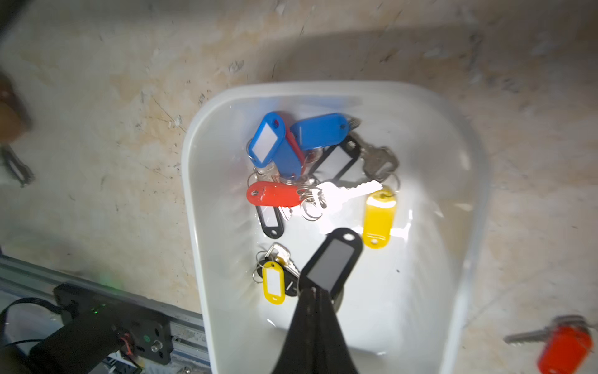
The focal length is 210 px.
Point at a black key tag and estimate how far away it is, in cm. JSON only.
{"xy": [268, 213], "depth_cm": 18.4}
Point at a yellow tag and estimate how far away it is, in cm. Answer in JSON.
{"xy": [381, 203], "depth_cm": 16.2}
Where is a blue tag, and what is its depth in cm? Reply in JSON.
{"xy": [320, 131], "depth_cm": 15.4}
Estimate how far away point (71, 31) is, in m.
0.200
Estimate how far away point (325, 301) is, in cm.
8.1
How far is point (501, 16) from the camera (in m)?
0.123
